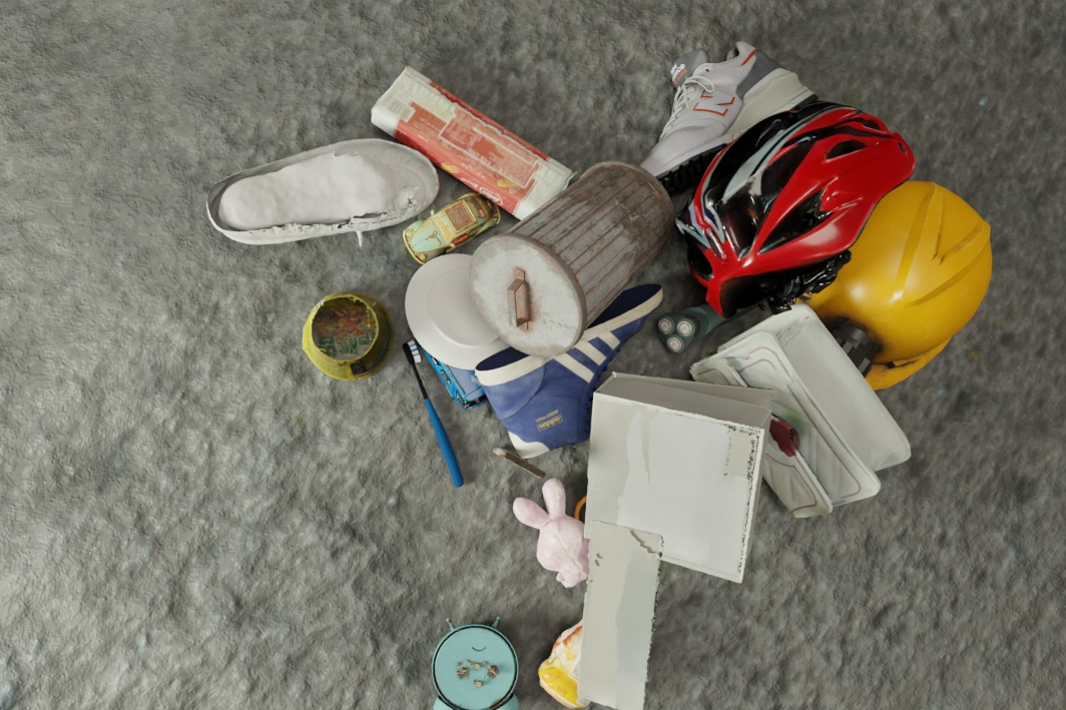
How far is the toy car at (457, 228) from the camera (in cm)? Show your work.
Opposite edges: (406, 250), (493, 203)
Physical size across the line of sight ≈ 10.8 cm
Size in the image = √((493 - 406)² + (250 - 203)²) = 99 px
Focal length ≈ 920 px
Depth = focal length · physical size / size in the image = 920 · 10.8 / 99 = 100.4 cm
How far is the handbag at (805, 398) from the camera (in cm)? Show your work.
Opposite edges: (747, 329), (867, 498)
Physical size across the line of sight ≈ 21.5 cm
Size in the image = √((867 - 747)² + (498 - 329)²) = 207 px
Depth = focal length · physical size / size in the image = 920 · 21.5 / 207 = 95.6 cm
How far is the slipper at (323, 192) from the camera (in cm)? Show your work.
Opposite edges: (216, 230), (435, 168)
Physical size across the line of sight ≈ 24.5 cm
Size in the image = √((435 - 216)² + (230 - 168)²) = 228 px
Depth = focal length · physical size / size in the image = 920 · 24.5 / 228 = 98.9 cm
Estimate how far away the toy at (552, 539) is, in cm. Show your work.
Opposite edges: (525, 498), (571, 588)
Physical size across the line of sight ≈ 10.8 cm
Size in the image = √((571 - 525)² + (588 - 498)²) = 101 px
Depth = focal length · physical size / size in the image = 920 · 10.8 / 101 = 98.4 cm
